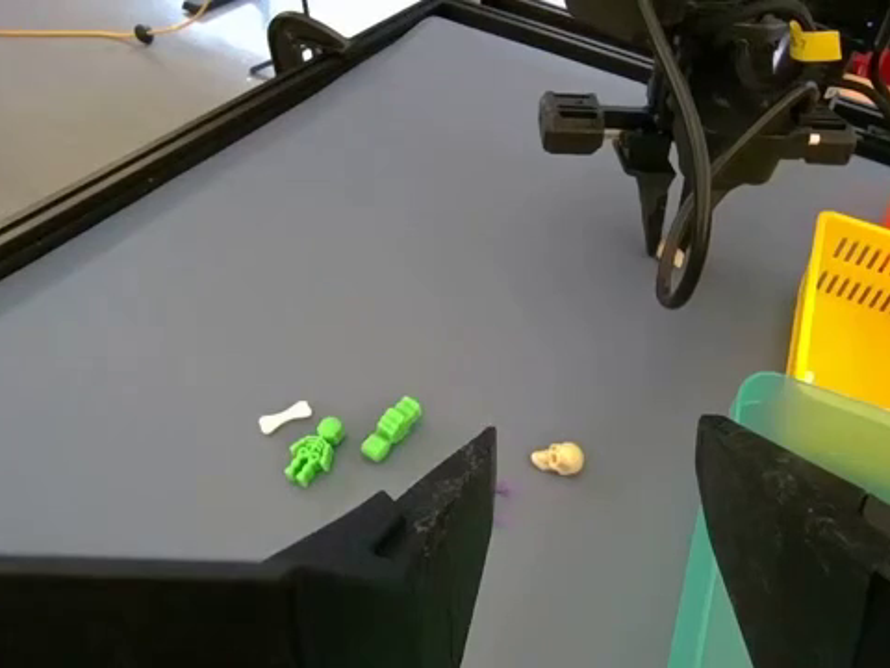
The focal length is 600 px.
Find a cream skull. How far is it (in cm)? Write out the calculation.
Location: (562, 461)
Opposite edges: (531, 458), (583, 458)
Apparent span = 583 - 531 = 52 px
True span ≈ 2.5 cm
Distance = focal length · true span / apparent span = 600 · 2.5 / 52 = 28.8 cm
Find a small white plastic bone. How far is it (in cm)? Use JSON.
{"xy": [297, 411], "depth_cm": 30.2}
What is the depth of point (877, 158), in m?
0.513
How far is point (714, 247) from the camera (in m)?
0.420
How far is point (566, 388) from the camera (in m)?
0.331
